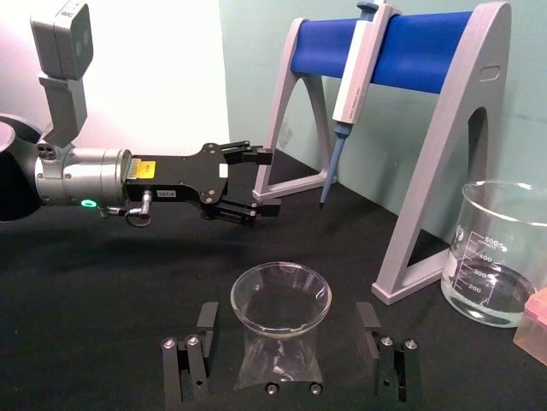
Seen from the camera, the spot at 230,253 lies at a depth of 42.9cm.
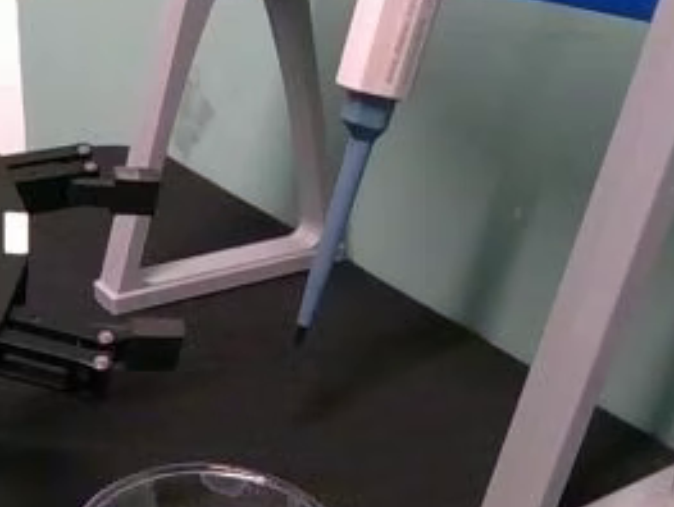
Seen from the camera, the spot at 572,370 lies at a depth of 34.2cm.
